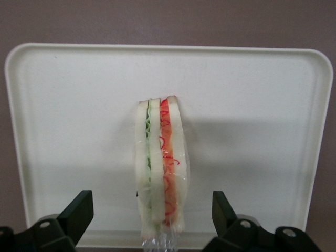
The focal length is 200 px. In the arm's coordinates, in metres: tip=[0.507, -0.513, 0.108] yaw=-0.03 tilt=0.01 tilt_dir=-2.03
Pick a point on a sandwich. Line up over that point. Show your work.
Sandwich: pixel (160, 168)
Going straight down, the gripper lands at: (155, 182)
Offset right in the picture ≈ 0.005 m
Offset up in the picture ≈ 0.010 m
Picture right, in the arm's axes = (cos(yaw), sin(yaw)) = (cos(-0.03), sin(-0.03)) = (1.000, -0.030)
Picture up, in the arm's axes = (-sin(yaw), cos(yaw)) = (0.030, 1.000)
Move = offset right * picture right + offset up * picture up = 0.005 * (1.000, -0.030) + 0.010 * (0.030, 1.000) = (0.005, 0.010) m
Target = tip + move = (0.507, -0.513) + (0.005, 0.010) = (0.512, -0.503) m
Distance to move = sqrt(0.005^2 + 0.010^2) = 0.011 m
Already lined up (within 0.02 m)? 0.011 < 0.02, so yes
